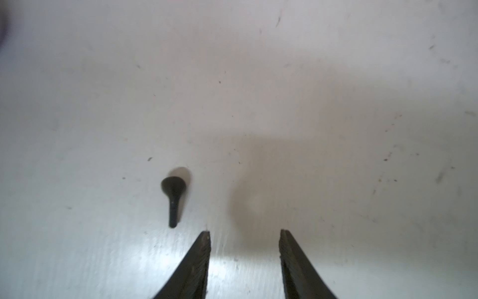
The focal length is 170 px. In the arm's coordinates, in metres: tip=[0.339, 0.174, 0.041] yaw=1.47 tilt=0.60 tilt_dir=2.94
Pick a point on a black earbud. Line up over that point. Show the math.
Black earbud: pixel (172, 196)
Going straight down, the gripper lands at: (240, 224)
Offset right in the image ≈ -0.046 m
Offset up in the image ≈ 0.019 m
Image right, in the arm's axes = (cos(yaw), sin(yaw)) = (cos(1.47), sin(1.47)) = (0.101, 0.995)
Image up, in the arm's axes = (-sin(yaw), cos(yaw)) = (-0.995, 0.101)
Move = offset right · image right + offset up · image up = -0.046 · (0.101, 0.995) + 0.019 · (-0.995, 0.101) = (-0.024, -0.044) m
Goal = tip + move = (0.339, 0.174) + (-0.024, -0.044) = (0.315, 0.130) m
Length of the move = √((-0.024)² + (-0.044)²) = 0.050 m
Lined up already (within 0.02 m)? 0.050 ≥ 0.02, so no
